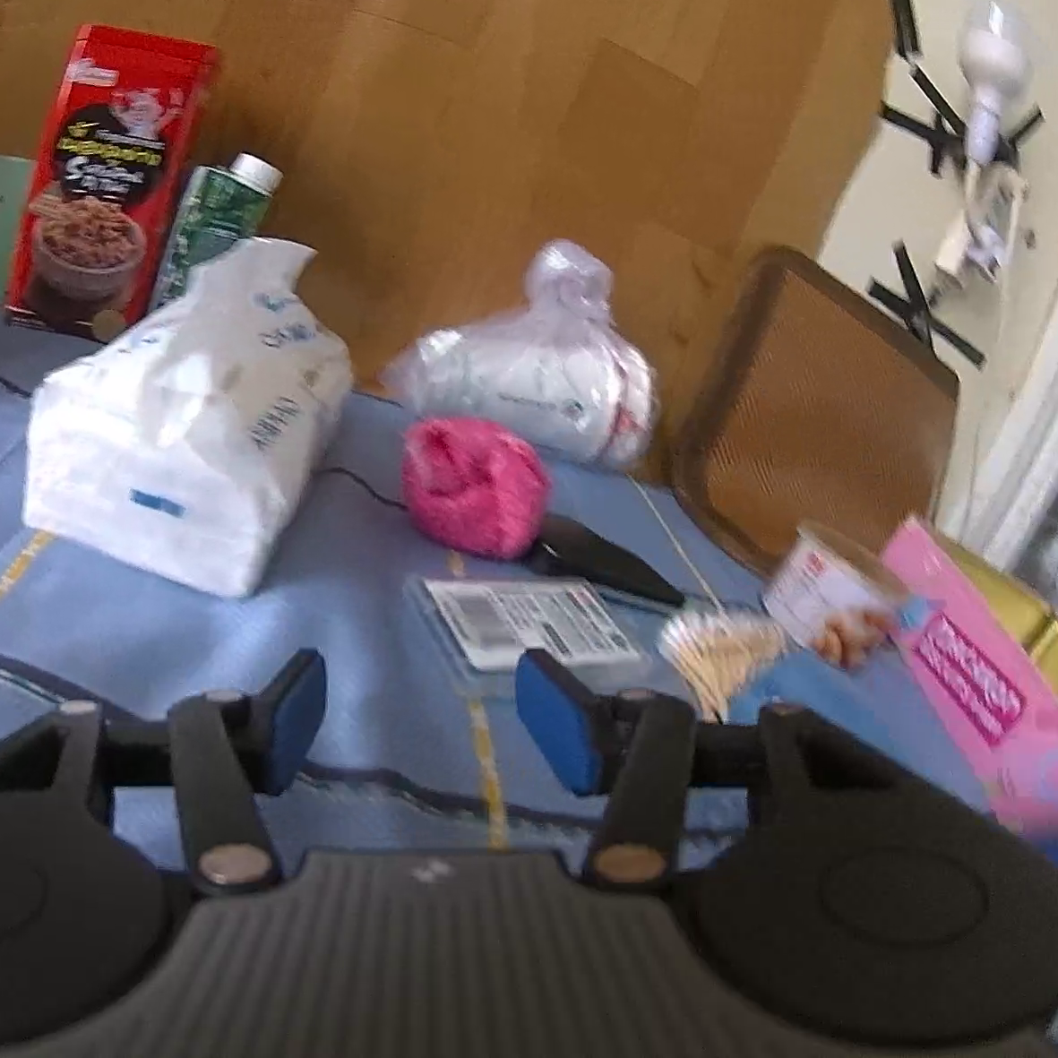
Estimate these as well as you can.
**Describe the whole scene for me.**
A black gripper reaches over a blue surface scattered with household items and packaging. There is a white plastic bag, a fuzzy pink item, a flat packet with a printed label and a clear bag holding something white. Behind them are a red package, a brown panel and a wood-patterned surface.

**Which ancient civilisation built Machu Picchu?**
The Inca

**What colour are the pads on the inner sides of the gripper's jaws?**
The pads are blue.

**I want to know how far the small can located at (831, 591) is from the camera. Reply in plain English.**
From the lens, the small can located at (831, 591) is about 315 millimeters away.

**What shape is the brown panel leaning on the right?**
Rectangular with rounded corners

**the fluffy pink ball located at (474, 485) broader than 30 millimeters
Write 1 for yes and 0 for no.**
1

